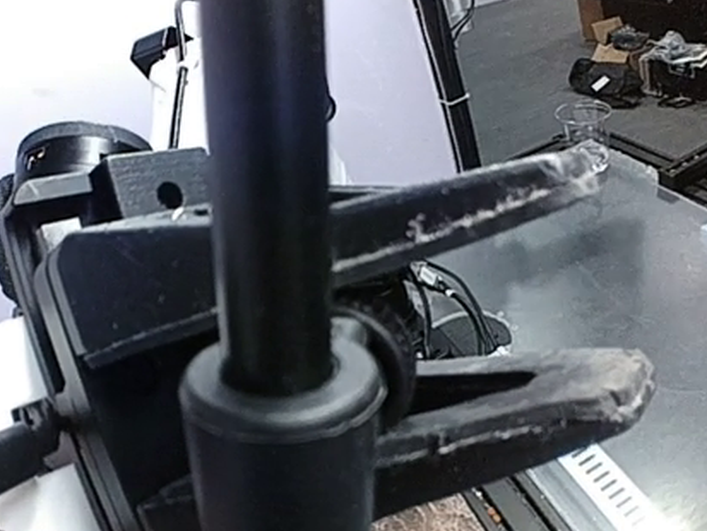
Give me the range from the camera to the spot at <642, 59>. Give it in metres.
Answer: ~2.83 m.
Which sits in front relative to the camera, the spot at <632, 117> or the spot at <101, 471>?
Answer: The spot at <101, 471>.
how far away is the spot at <86, 33> from the camera in this shot
Give it in metres.
Answer: ~0.63 m.
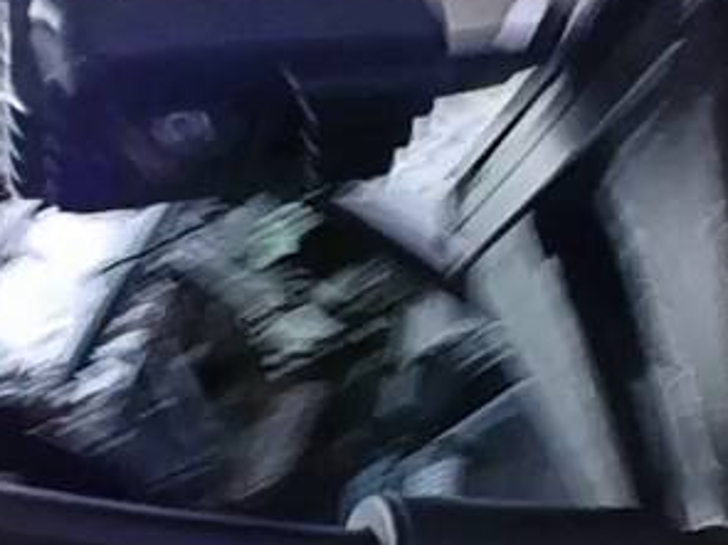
Give me the range from the camera to the spot at <714, 385>. Give it in metres.
Answer: ~0.09 m.
Which sits in front relative to the camera, the spot at <77, 102> or the spot at <457, 228>?
Answer: The spot at <77, 102>.
how far away is the spot at <534, 474> from the camera in this shot
Give it in metres.
Answer: ~0.72 m.
